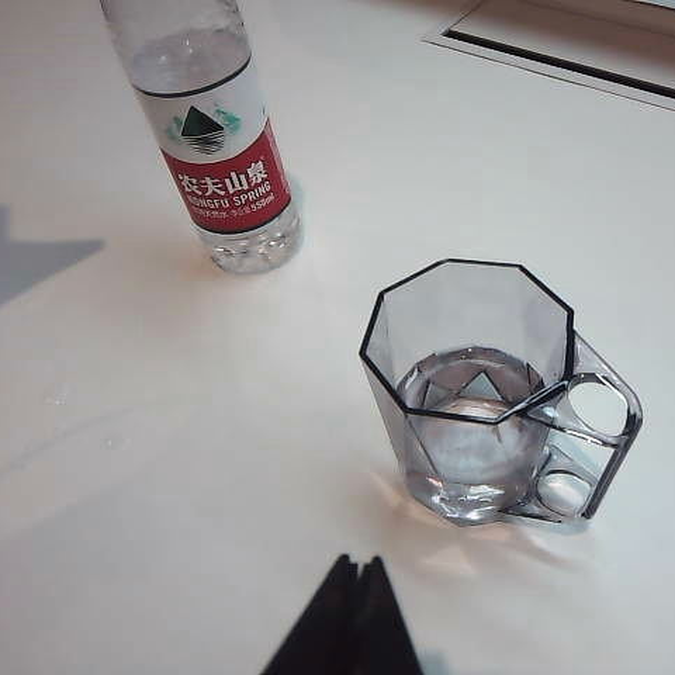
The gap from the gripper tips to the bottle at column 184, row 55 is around 280 millimeters.
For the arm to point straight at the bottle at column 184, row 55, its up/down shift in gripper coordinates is 37 millimeters up.
